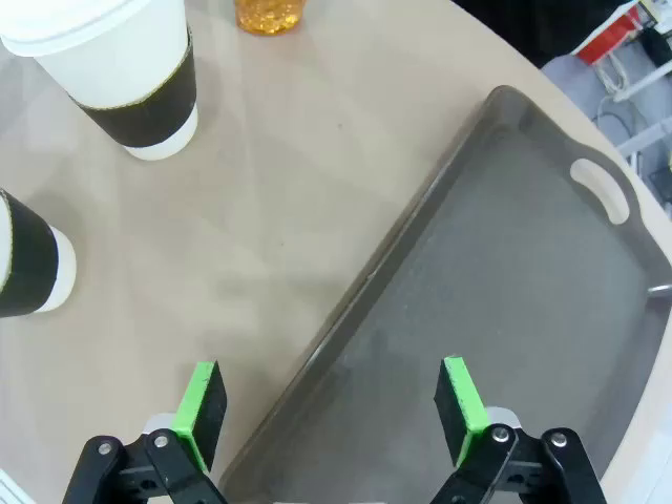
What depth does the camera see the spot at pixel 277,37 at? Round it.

about 27 cm

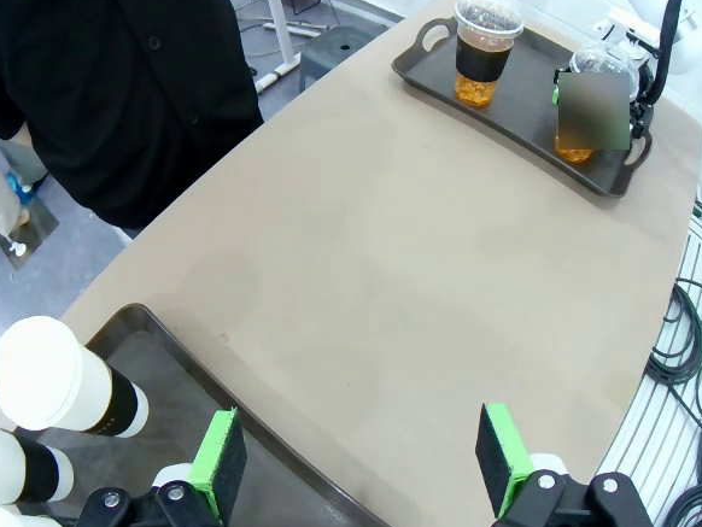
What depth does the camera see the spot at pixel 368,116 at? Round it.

about 60 cm

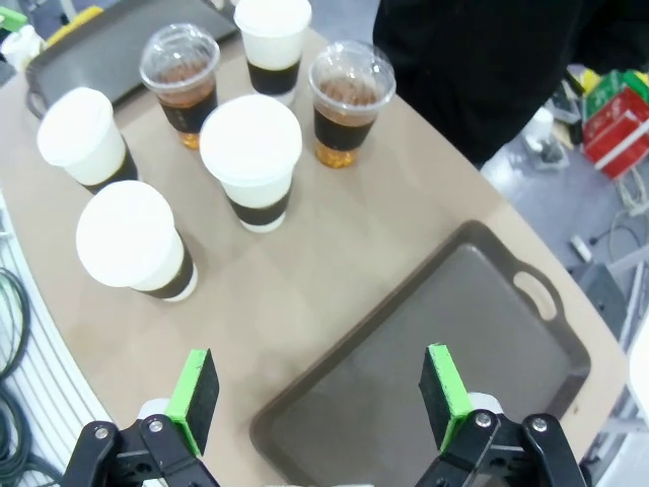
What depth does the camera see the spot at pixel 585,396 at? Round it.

about 42 cm

